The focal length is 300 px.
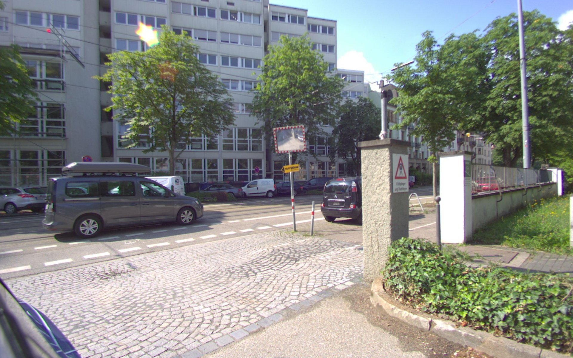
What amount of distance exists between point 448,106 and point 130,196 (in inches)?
604

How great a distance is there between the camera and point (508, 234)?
18.5 feet

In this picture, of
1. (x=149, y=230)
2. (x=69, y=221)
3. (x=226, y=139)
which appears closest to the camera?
(x=69, y=221)

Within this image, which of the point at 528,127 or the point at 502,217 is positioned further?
the point at 528,127

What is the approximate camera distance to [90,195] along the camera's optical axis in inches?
312

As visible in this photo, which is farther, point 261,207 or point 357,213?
point 261,207

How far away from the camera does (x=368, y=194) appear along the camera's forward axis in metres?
9.50

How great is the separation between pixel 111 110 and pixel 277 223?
106ft

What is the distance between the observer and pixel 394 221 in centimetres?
1057

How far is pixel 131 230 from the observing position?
896 centimetres

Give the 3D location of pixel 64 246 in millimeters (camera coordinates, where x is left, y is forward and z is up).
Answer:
(5147, 7061, -1573)

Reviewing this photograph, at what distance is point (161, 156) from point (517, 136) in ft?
119

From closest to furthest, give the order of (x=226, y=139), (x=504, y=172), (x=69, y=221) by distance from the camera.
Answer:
(x=504, y=172) < (x=69, y=221) < (x=226, y=139)

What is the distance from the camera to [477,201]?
18.8ft

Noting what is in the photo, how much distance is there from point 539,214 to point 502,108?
2265 cm

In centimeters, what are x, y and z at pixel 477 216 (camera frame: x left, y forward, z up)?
(-377, 576, -72)

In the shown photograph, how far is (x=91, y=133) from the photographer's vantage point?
27840 millimetres

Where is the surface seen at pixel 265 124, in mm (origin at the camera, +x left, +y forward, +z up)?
(1835, 32609, 5666)

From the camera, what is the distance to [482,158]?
583cm

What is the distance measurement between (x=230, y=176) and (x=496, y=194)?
31.8 m

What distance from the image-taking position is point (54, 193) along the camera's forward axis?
848 cm

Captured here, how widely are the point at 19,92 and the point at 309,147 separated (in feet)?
54.6

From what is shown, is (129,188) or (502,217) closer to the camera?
(502,217)
